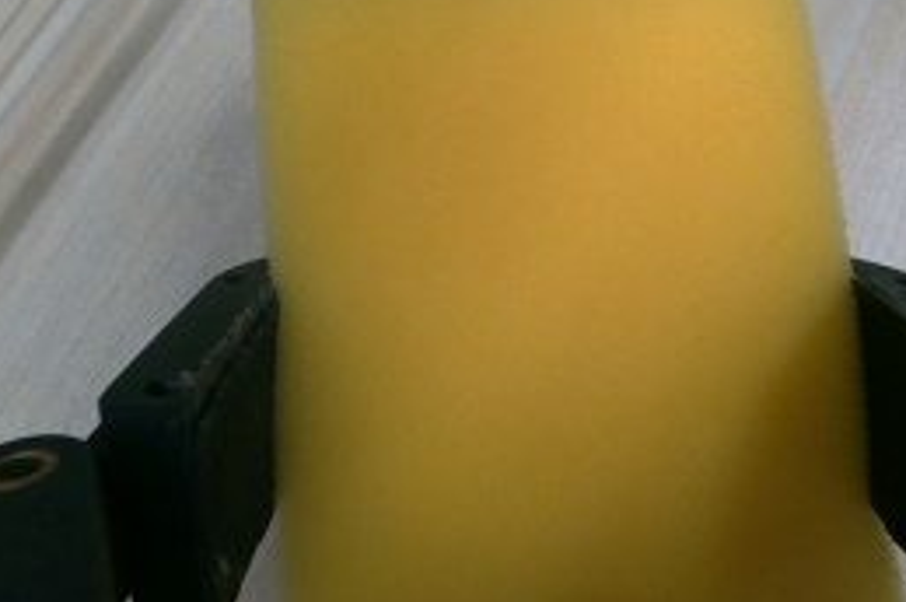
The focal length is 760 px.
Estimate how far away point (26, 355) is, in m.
0.120
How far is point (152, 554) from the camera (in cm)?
6.7
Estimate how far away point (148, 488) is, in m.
0.065
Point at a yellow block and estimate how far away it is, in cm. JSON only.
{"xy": [578, 505], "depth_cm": 7.7}
